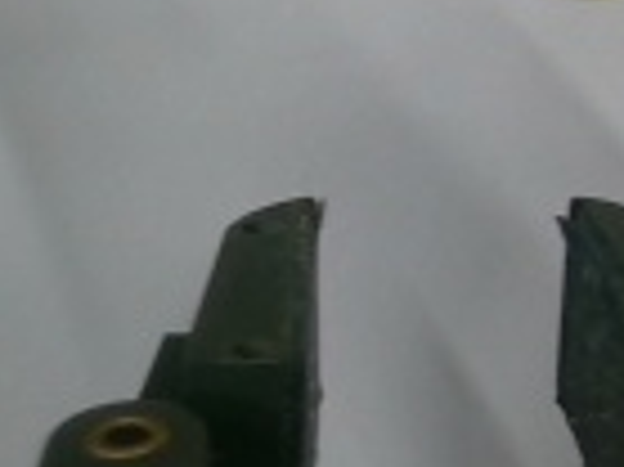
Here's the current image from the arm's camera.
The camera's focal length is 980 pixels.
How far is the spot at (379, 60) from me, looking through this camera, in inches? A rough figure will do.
8 inches
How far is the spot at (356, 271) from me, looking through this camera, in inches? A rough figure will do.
7 inches
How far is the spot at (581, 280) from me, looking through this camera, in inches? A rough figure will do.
4 inches
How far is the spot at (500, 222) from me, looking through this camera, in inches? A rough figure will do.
6 inches
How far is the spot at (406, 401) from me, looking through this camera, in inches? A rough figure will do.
6 inches
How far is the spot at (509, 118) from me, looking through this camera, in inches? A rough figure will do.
7 inches
